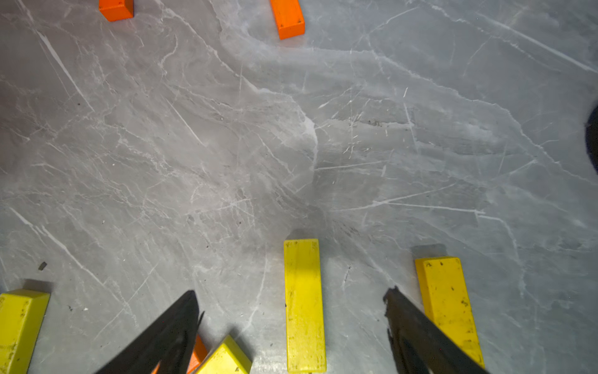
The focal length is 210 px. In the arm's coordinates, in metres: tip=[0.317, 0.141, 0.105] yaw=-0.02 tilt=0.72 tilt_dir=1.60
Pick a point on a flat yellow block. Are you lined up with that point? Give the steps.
Flat yellow block: pixel (304, 304)
Going straight down, the gripper lands at: (297, 276)
Error right in the image: about 0.005 m
Error up in the image: about -0.020 m
Image right, in the arm's axes = (cos(yaw), sin(yaw)) = (cos(-0.02), sin(-0.02)) = (1.000, -0.020)
Image up, in the arm's axes = (-sin(yaw), cos(yaw)) = (0.020, 1.000)
Move = error right * image right + error up * image up = 0.005 * (1.000, -0.020) + (-0.020) * (0.020, 1.000) = (0.005, -0.020) m
New position = tip + move = (0.317, 0.141) + (0.005, -0.020) = (0.322, 0.121) m
Distance to move = sqrt(0.005^2 + (-0.020)^2) = 0.021 m
Lined up (within 0.02 m)? 0.021 >= 0.02, so no
